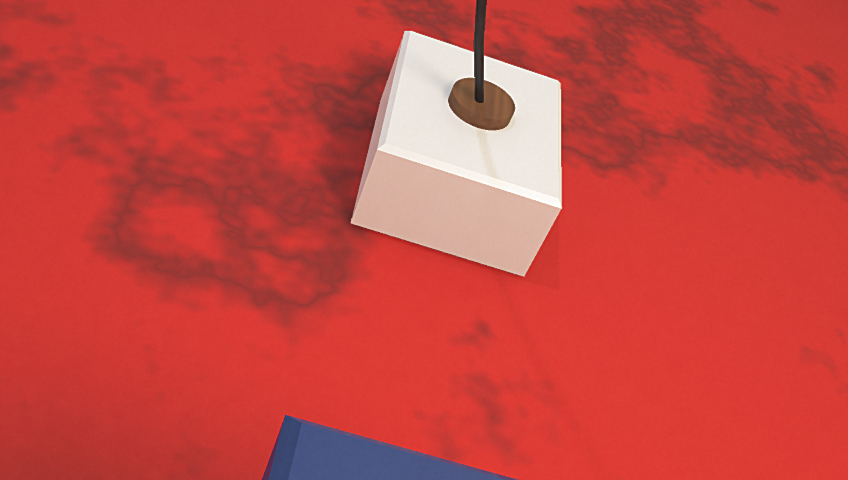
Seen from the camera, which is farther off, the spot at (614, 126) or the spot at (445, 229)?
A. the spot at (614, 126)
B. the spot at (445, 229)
A.
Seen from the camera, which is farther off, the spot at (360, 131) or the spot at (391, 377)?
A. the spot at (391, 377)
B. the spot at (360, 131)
B.
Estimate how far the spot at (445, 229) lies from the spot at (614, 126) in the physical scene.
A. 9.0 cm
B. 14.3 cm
B.
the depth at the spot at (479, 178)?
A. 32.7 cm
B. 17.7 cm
A.
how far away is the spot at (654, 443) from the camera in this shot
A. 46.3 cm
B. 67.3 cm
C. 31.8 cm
C.
